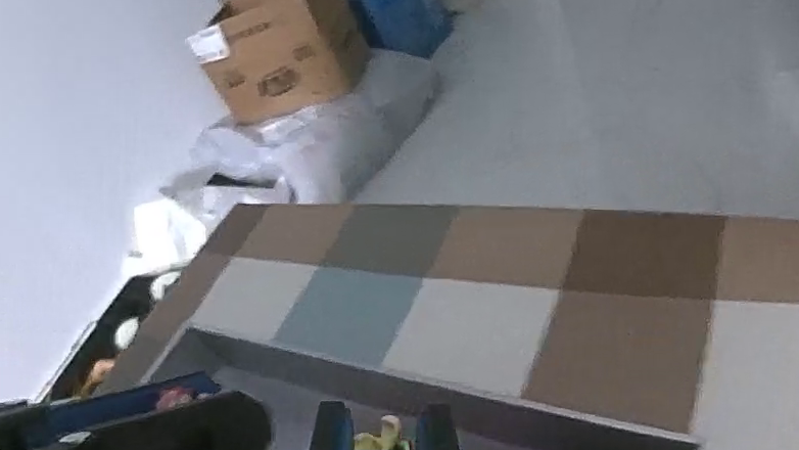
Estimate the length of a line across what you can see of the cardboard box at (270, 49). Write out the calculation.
Actual span ≈ 29.4 cm
Edges: (207, 76), (353, 14)
Apparent span = √((353 − 207)² + (76 − 14)²) = 159 px
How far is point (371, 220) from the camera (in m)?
0.326
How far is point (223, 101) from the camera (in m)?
1.238
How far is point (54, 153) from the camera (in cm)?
96.9
